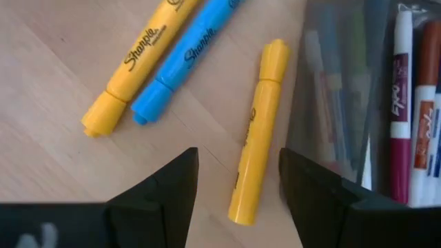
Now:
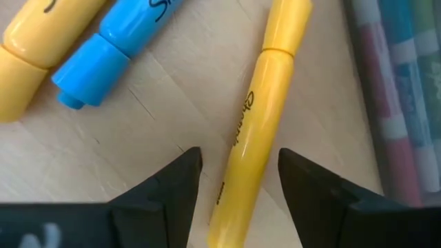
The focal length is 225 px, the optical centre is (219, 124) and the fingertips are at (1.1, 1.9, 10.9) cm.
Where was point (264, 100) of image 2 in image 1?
[262, 113]
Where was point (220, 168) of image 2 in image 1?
[235, 163]
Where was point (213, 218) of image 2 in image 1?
[233, 198]
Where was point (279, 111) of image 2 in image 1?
[272, 121]
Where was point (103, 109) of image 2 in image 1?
[157, 125]
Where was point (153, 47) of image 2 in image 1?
[187, 83]
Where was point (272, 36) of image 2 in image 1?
[265, 71]
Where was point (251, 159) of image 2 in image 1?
[257, 155]
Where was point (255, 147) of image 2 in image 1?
[259, 147]
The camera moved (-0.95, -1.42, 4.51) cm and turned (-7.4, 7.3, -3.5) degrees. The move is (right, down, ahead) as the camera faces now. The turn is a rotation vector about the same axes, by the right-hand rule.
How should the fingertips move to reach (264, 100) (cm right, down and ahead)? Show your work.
In image 1: (262, 113)
Lens distortion: small
Corrected for the turn = (262, 113) rotated by (7.4, -7.3, 3.5) degrees = (235, 86)
Shift in x = 235 - 264 = -29 px
Pixels from centre = 235 - 219 = 16 px
Depth = (focal length · move right - pixels from centre · move ahead) / shift = (225 · (-0.95) - 16 · 4.51) / (-29) = (-213.75 - 72.16) / (-29) = -285.91 / (-29) = 9.9 cm
Right of the camera = (x - centre x) · depth / focal length = (264 - 219) · 9.9 / 225 = 2.0 cm
Down from the camera = (y - centre y) · depth / focal length = (100 - 124) · 9.9 / 225 = -1.1 cm
Offset = (right, down, depth) - fingertips = (2.0, -1.1, 9.9) - (1.1, 1.9, 10.9) = (0.9, -3.0, -1.0) cm
Between the fingers? no
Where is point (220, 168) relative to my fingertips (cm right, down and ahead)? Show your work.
In image 1: (235, 163)
Lens distortion: small
Corrected for the turn = (235, 163) rotated by (7.4, -7.3, 3.5) degrees = (205, 134)
Shift in y = 134 - 168 = -34 px
Pixels from centre = 134 - 124 = 10 px
Depth = (focal length · move down - pixels from centre · move ahead) / shift = (225 · (-1.42) - 10 · 4.51) / (-34) = (-319.5 - 45.1) / (-34) = -364.6 / (-34) = 10.7 cm
Right of the camera = (x - centre x) · depth / focal length = (220 - 219) · 10.7 / 225 = 0.0 cm
Down from the camera = (y - centre y) · depth / focal length = (168 - 124) · 10.7 / 225 = 2.1 cm
Offset = (right, down, depth) - fingertips = (0.0, 2.1, 10.7) - (1.1, 1.9, 10.9) = (-1.1, 0.2, -0.2) cm
Between the fingers? yes
